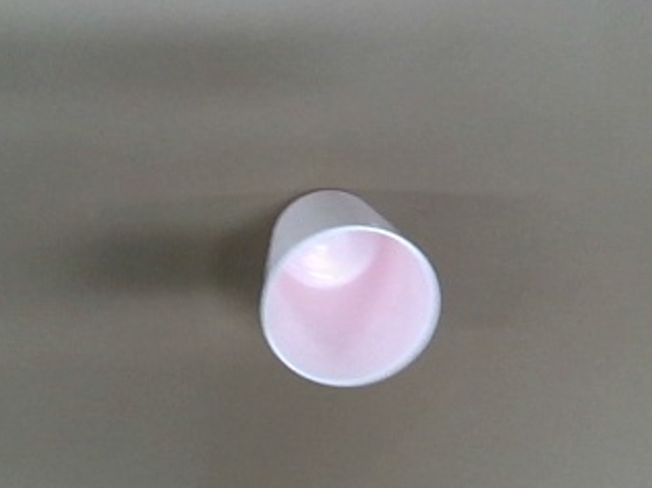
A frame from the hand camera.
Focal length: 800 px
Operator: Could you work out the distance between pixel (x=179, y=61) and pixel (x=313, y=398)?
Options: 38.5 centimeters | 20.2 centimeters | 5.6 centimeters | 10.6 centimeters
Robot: 20.2 centimeters
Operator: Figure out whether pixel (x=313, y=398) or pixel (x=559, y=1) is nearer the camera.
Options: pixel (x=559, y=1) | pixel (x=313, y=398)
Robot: pixel (x=559, y=1)
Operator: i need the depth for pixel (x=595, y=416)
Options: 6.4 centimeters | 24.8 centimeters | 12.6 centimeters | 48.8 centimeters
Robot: 48.8 centimeters
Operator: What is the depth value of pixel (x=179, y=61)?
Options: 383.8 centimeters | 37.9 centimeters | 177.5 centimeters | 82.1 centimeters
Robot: 37.9 centimeters
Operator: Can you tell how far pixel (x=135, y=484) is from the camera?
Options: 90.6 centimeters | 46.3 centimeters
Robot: 46.3 centimeters
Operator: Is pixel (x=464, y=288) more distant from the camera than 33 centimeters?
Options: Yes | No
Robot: Yes
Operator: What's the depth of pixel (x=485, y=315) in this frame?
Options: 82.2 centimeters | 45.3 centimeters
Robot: 45.3 centimeters
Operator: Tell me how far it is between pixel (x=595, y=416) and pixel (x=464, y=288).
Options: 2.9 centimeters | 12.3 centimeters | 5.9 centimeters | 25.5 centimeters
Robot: 12.3 centimeters
